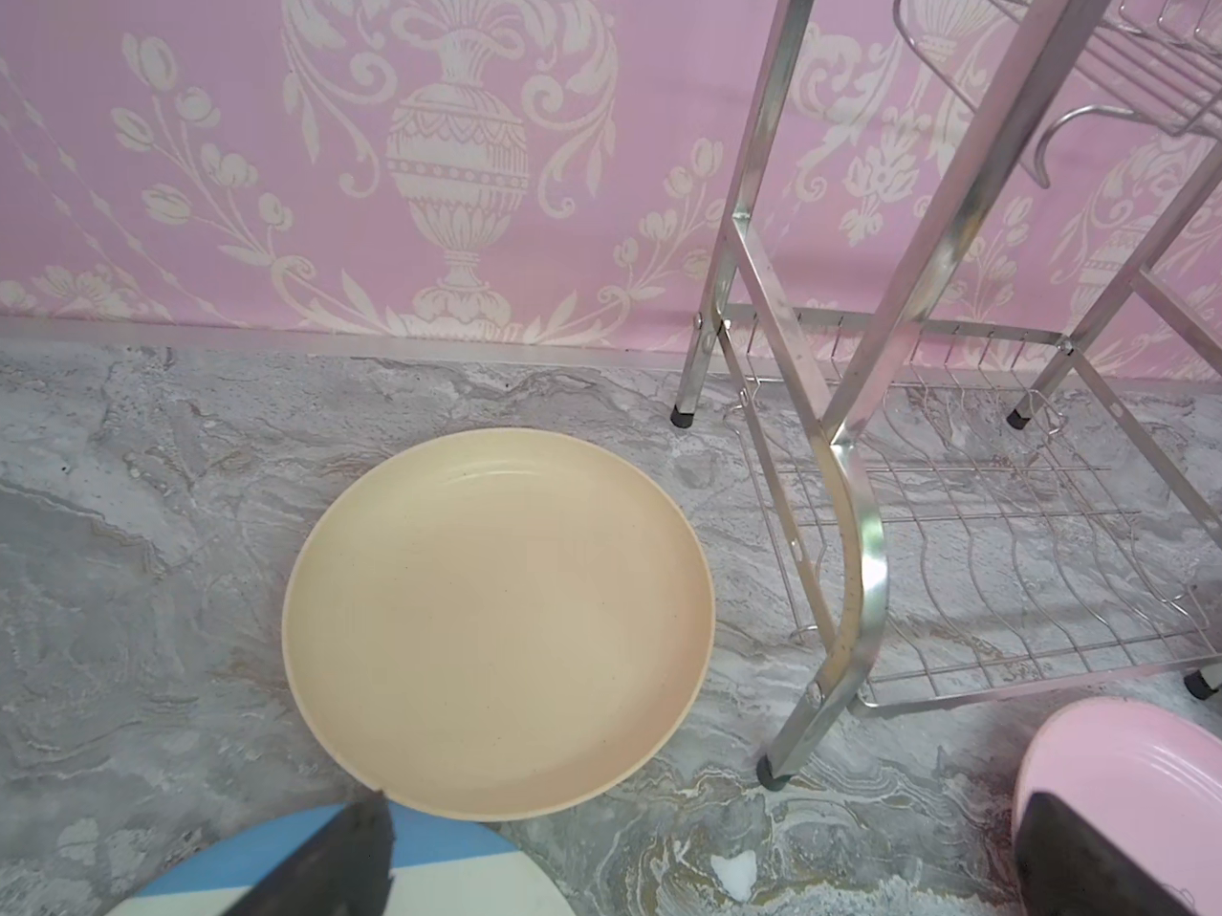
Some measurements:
If someone looks at this photo as it is, which side, left or right, should they search for the pink plate at pixel 1153,780?

right

After mirroring the image top-to-bottom, is the pink plate at pixel 1153,780 on the right or left side?

right

